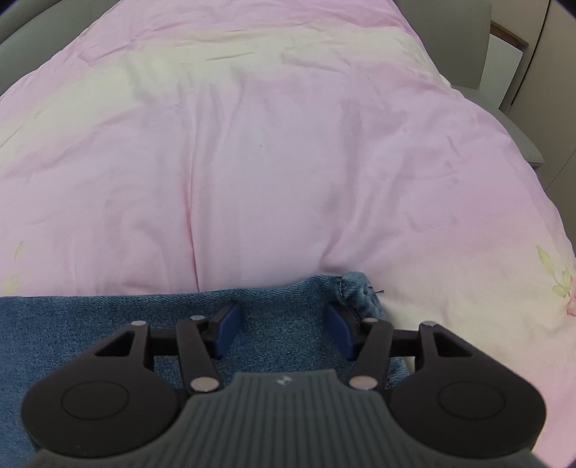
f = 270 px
1. Of the leg hem @ column 355, row 292 and the spot at column 156, row 95, which is a longer way from the camera? Reply in plain English.
Probably the spot at column 156, row 95.
2. Of the spot at column 445, row 379 and the spot at column 183, row 158, which is a longer way from the camera? Reply in plain English.
Probably the spot at column 183, row 158.
3. Of the spot at column 368, row 45 and the spot at column 351, row 85, which is a longer way from the camera? Reply in plain English.
Probably the spot at column 368, row 45.
4. What distance is there between the leg hem @ column 355, row 292 and the spot at column 368, row 45 in inches? Reply in plain English.
About 13.8 inches apart.
5. I'd like the distance from the camera to the spot at column 355, row 265. In inches, please. Reply in plain English.
Depth: 6.0 inches.
